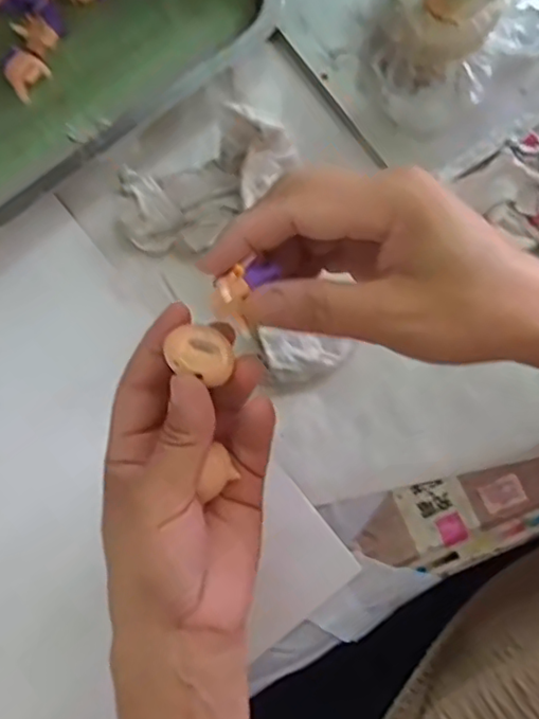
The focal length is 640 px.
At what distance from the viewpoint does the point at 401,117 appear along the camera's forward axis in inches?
15.83

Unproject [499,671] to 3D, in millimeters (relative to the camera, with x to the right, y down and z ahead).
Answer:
(120, 163, 335)

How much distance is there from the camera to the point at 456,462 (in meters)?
0.363

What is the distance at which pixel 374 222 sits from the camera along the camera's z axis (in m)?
0.239

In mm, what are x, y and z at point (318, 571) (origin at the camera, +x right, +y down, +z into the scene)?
(26, 116, 346)

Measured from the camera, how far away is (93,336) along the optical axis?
1.237 feet

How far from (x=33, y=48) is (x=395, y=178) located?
28.4 cm

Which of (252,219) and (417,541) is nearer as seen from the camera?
(252,219)

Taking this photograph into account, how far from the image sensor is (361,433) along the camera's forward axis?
36.7cm

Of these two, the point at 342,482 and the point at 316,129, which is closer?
the point at 342,482

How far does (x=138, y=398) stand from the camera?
11.46 inches

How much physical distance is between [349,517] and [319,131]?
0.794 ft

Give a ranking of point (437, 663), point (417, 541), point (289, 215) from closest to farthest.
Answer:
1. point (289, 215)
2. point (417, 541)
3. point (437, 663)

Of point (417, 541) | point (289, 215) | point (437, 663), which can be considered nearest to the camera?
point (289, 215)

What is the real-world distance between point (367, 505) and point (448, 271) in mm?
166

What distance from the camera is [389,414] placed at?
0.369 metres

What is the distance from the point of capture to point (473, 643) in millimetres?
397

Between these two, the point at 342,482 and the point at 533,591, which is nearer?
the point at 342,482

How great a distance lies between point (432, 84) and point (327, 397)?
0.657 feet

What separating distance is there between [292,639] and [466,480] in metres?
0.129

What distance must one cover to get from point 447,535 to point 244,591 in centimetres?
13.2

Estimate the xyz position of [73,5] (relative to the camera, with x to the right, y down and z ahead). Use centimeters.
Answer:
(-12.5, -22.4, 41.2)

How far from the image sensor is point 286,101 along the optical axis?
0.424m
